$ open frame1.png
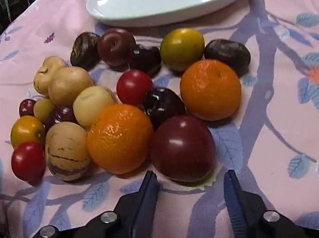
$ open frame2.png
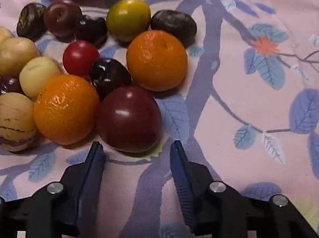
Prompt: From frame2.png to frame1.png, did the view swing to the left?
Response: Yes

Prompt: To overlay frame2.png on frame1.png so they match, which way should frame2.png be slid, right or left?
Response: Right

